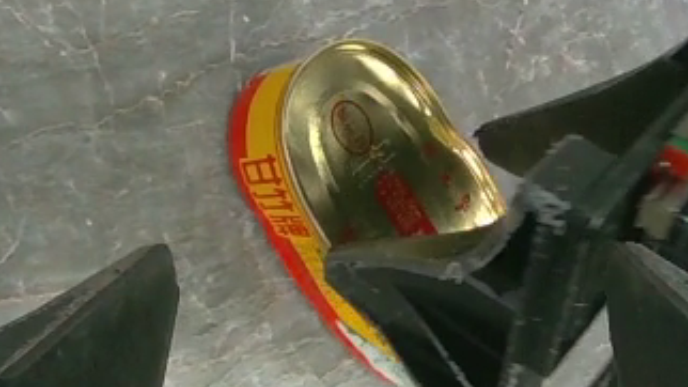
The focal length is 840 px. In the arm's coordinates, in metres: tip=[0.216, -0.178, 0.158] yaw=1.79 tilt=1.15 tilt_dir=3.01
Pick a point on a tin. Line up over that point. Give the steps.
Tin: at (351, 152)
Going straight down, the gripper lands at: (108, 275)
Gap right in the picture ~ 0.064 m
Gap up in the picture ~ 0.039 m
Picture right, in the arm's axes = (cos(yaw), sin(yaw)) = (cos(1.79), sin(1.79)) = (-0.217, 0.976)
Picture up, in the arm's axes = (-sin(yaw), cos(yaw)) = (-0.976, -0.217)
Move = gap right * picture right + gap up * picture up = 0.064 * (-0.217, 0.976) + 0.039 * (-0.976, -0.217) = (-0.052, 0.054) m
Target = tip + move = (0.216, -0.178) + (-0.052, 0.054) = (0.164, -0.124) m
Distance to move = sqrt((-0.052)**2 + 0.054**2) = 0.075 m
Lined up already (within 0.02 m)? 0.075 >= 0.02, so no
